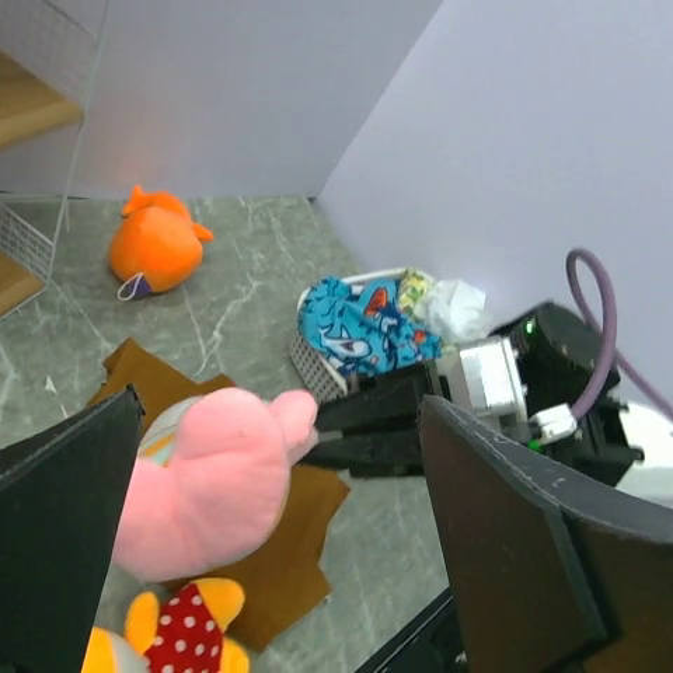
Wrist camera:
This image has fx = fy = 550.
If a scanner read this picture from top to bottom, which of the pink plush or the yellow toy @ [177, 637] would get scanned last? The yellow toy.
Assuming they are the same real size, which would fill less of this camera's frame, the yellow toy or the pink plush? The yellow toy.
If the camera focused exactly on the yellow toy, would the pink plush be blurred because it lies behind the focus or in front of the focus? In front of the focus.
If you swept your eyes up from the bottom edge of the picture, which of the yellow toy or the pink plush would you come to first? The yellow toy.
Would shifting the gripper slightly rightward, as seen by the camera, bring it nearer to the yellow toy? No.
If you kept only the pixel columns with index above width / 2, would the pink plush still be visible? No.
